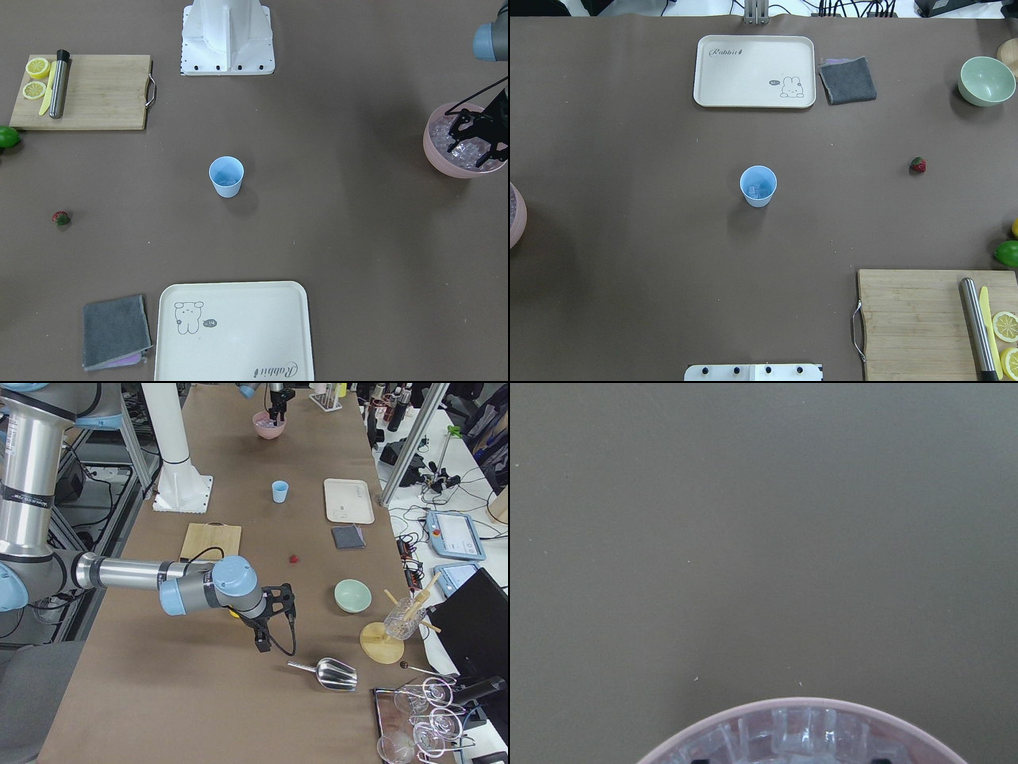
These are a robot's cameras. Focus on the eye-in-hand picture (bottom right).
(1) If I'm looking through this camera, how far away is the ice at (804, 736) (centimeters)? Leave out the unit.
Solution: 16.1
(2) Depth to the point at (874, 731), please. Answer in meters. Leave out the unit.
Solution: 0.156
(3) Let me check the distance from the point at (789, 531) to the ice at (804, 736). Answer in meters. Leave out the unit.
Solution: 0.145
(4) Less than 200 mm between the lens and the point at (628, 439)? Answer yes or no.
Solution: no
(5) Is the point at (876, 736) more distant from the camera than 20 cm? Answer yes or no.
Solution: no
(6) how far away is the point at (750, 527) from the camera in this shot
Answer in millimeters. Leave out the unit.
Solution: 263
